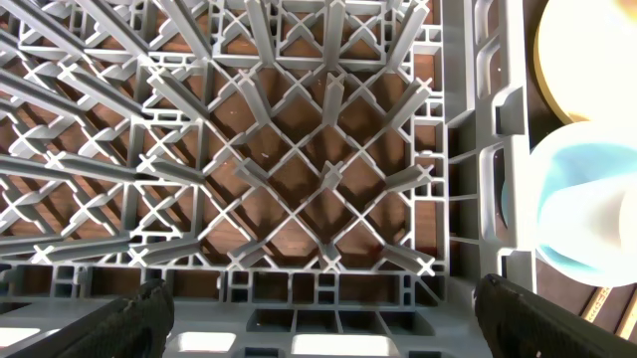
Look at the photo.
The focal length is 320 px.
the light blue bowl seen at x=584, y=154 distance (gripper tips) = 10.1 inches
